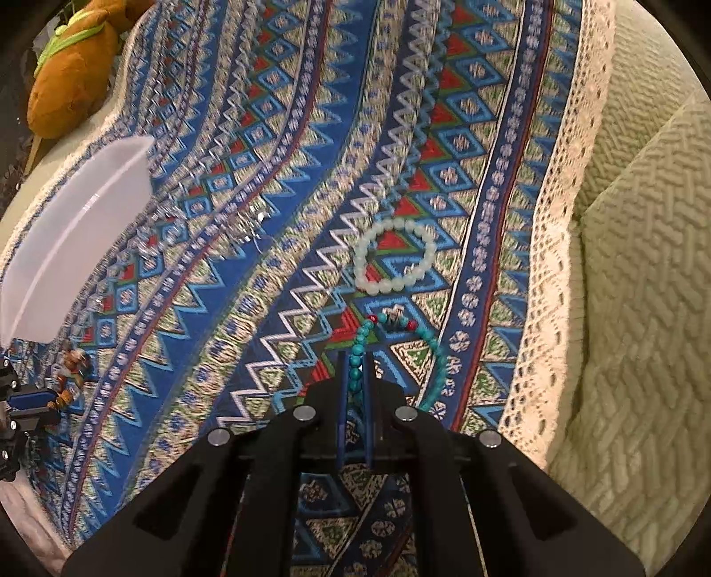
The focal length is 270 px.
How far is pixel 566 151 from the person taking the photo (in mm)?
160

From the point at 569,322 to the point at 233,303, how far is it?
23.6cm

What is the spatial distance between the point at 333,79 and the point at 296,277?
0.682 feet

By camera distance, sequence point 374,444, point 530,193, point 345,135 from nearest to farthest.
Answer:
point 374,444 < point 530,193 < point 345,135

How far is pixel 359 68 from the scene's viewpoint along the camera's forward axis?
0.195 m

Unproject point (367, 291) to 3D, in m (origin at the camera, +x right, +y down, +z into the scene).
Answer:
(0.009, -0.002, 0.170)

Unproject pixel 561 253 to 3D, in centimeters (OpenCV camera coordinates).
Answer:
(17.3, -3.5, 17.5)

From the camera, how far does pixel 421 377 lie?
0.469 ft

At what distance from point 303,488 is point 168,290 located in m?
0.170

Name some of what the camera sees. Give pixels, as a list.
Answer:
- pale bead bracelet (395, 257)
- turquoise bead bracelet (357, 354)

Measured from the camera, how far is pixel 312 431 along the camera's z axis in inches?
2.68

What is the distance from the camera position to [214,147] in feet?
0.881

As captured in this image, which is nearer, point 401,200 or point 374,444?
point 374,444

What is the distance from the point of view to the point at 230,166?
9.93 inches

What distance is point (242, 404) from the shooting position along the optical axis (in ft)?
0.450

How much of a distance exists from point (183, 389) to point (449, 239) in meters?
0.210

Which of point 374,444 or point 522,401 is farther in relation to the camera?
point 522,401

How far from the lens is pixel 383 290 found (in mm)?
169
